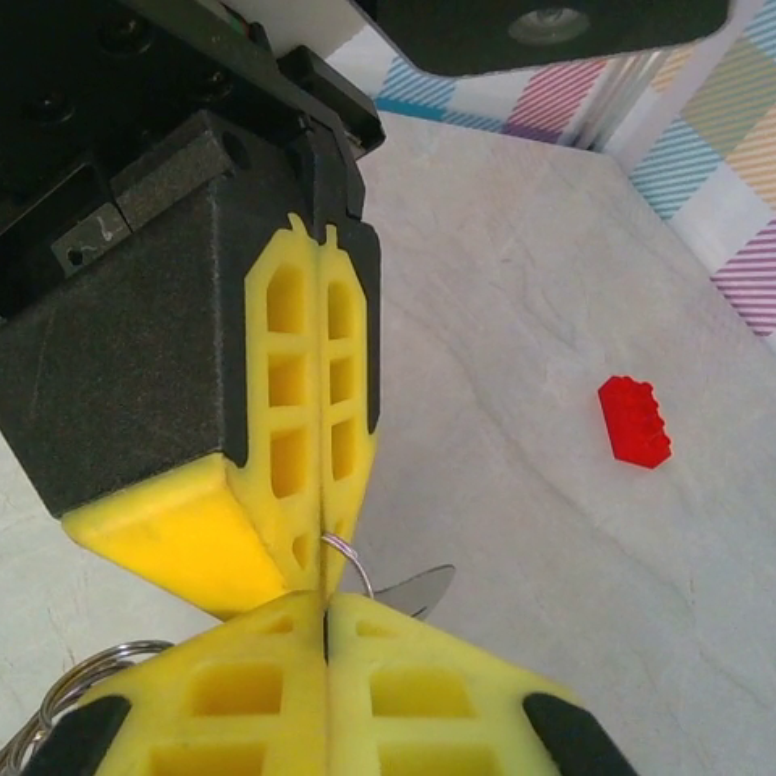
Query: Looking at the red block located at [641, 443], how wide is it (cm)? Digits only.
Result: 3.4
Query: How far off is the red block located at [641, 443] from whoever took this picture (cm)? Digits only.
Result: 43.0
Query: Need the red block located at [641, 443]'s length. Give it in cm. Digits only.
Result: 6.6
